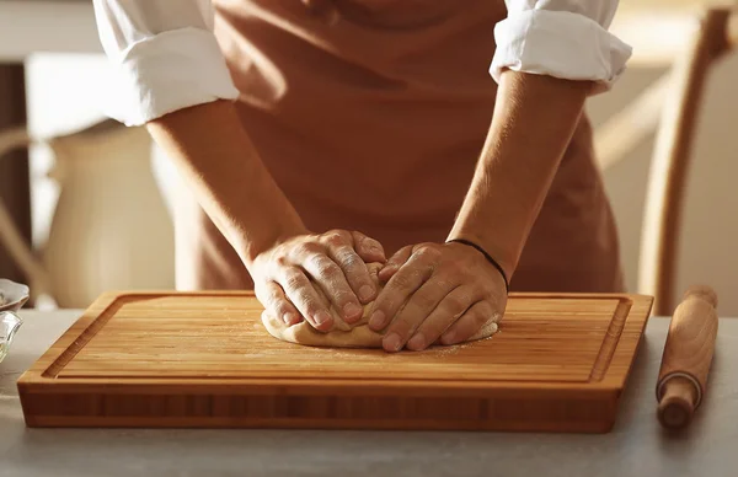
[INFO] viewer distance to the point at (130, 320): 153 centimeters
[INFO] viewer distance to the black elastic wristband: 156 centimeters
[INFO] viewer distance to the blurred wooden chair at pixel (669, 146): 254 centimeters
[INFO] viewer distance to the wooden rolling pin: 136 centimeters
